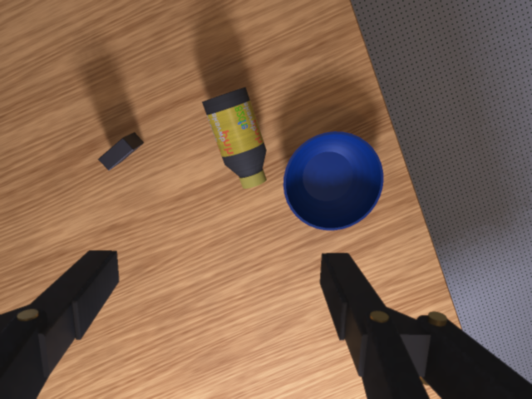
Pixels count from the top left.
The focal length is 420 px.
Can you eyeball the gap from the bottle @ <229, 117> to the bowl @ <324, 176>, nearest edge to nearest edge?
~0.8in
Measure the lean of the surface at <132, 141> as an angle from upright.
~1°
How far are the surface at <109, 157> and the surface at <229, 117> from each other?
~5.2in
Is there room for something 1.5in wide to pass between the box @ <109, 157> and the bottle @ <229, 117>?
yes
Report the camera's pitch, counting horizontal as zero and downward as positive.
~74°
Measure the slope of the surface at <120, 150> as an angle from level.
~0°
